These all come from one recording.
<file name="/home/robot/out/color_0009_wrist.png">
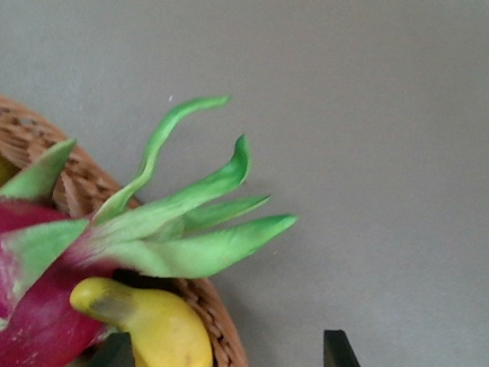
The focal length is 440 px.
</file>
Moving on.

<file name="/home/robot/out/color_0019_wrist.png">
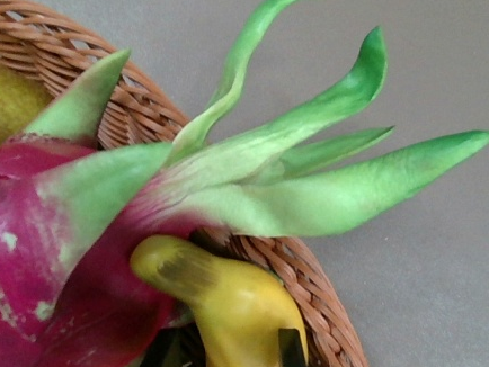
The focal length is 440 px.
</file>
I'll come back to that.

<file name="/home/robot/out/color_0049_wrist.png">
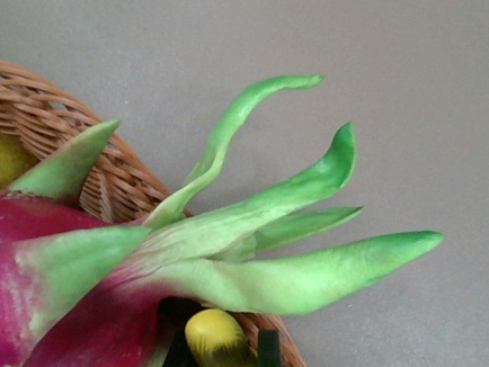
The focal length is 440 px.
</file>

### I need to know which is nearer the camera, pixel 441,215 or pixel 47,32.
pixel 441,215

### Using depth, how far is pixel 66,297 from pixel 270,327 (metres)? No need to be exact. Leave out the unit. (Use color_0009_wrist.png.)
0.14

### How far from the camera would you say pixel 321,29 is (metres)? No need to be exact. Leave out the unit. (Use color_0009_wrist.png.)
0.35

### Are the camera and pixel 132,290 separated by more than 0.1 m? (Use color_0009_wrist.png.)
yes

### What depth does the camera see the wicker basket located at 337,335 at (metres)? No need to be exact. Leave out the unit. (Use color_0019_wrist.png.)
0.17

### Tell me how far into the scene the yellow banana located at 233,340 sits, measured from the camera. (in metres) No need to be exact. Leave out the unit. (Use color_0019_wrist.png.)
0.14

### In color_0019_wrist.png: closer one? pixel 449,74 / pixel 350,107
pixel 350,107

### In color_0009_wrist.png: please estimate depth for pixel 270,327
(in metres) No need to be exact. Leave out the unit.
0.29

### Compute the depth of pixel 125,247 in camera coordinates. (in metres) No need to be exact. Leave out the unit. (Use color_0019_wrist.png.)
0.14

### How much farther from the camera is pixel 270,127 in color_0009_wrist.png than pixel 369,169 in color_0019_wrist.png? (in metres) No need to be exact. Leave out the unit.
0.21

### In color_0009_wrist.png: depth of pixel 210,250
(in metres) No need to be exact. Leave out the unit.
0.21

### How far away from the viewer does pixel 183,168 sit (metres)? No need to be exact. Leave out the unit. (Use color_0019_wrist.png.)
0.15

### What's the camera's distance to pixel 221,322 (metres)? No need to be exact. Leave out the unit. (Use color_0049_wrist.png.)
0.14

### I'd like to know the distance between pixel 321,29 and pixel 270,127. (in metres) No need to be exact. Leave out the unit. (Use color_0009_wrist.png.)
0.09

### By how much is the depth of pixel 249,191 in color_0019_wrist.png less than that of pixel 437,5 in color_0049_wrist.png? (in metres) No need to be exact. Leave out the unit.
0.15

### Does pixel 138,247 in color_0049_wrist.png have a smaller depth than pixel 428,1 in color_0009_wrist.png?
yes

